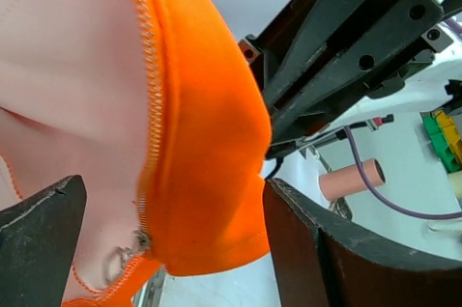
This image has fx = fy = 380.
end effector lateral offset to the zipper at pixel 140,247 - Left: 2 cm.
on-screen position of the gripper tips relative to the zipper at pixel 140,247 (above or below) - Above.
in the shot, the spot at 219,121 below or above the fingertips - Above.
